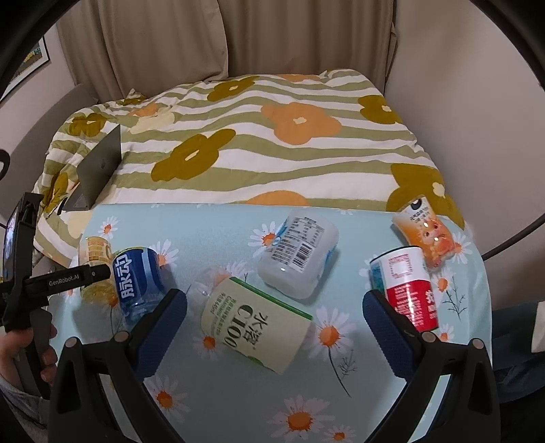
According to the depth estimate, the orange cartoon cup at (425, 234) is 196 mm from the camera.
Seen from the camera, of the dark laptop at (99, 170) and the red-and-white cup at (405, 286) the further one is the dark laptop.
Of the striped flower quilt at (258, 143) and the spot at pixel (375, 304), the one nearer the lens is the spot at pixel (375, 304).
